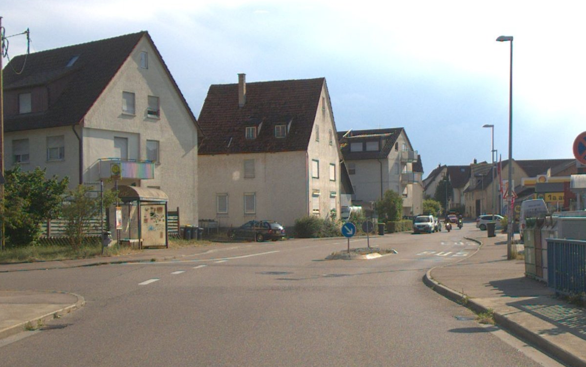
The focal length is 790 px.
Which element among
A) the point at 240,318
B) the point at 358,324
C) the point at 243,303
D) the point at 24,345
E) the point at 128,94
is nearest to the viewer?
the point at 24,345

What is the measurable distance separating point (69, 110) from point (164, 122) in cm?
633

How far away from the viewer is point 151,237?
125 ft

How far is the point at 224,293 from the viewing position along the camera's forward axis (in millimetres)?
16011

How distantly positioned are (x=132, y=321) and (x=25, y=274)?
521 inches

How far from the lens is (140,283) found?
1939cm

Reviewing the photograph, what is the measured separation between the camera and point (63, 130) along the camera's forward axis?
45932 mm

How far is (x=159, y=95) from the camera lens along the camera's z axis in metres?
49.8

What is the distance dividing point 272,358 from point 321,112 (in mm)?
59385

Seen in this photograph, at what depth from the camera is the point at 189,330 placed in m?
10.6

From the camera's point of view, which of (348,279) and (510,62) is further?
(510,62)

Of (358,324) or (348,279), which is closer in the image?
(358,324)

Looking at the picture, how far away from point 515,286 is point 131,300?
7464 millimetres

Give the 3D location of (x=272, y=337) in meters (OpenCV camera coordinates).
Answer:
(-0.25, 1.81, 9.77)

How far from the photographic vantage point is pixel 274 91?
6848 centimetres

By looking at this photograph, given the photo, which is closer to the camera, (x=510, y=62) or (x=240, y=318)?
(x=240, y=318)

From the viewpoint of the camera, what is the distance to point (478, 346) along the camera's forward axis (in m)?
9.11

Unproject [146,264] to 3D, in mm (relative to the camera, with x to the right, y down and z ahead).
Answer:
(-4820, 2565, 26392)

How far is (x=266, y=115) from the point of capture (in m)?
66.4

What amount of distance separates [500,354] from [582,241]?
16.0 ft

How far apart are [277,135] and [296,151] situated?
233cm

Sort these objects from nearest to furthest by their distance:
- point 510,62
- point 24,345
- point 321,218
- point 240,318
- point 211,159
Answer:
point 24,345 < point 240,318 < point 510,62 < point 321,218 < point 211,159

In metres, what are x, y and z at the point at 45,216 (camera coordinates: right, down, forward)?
(-10.87, 1.39, 35.56)
